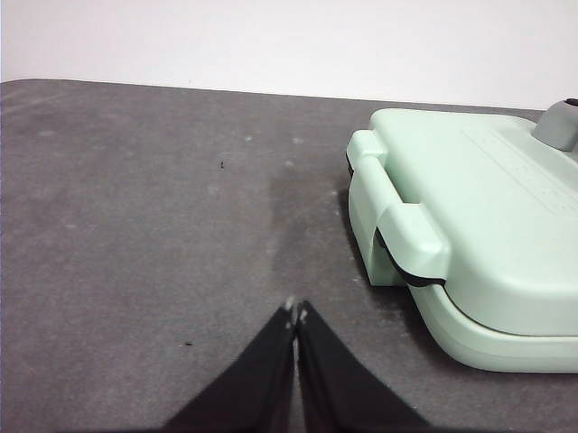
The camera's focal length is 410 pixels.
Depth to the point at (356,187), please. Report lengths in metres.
0.333 metres
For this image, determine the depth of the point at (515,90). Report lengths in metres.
0.726 metres
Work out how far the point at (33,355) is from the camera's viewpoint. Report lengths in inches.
9.2 inches
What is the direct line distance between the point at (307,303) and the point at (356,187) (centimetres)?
10.5 centimetres
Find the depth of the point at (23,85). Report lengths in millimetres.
623 millimetres
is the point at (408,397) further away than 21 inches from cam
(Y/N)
N
